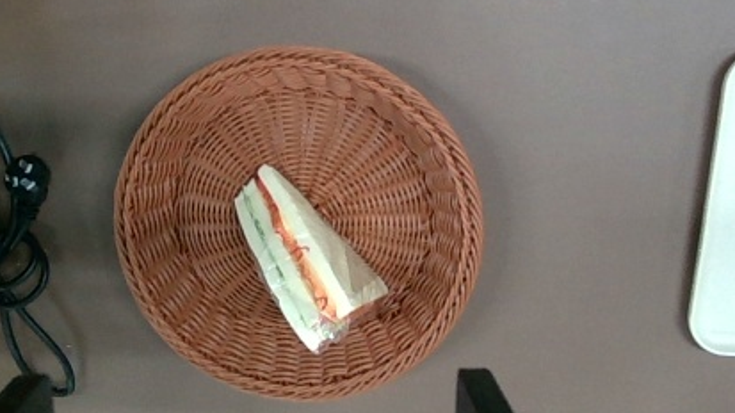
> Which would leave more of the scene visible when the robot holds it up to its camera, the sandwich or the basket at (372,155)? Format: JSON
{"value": "the sandwich"}
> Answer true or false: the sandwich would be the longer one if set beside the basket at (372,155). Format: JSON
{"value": "false"}
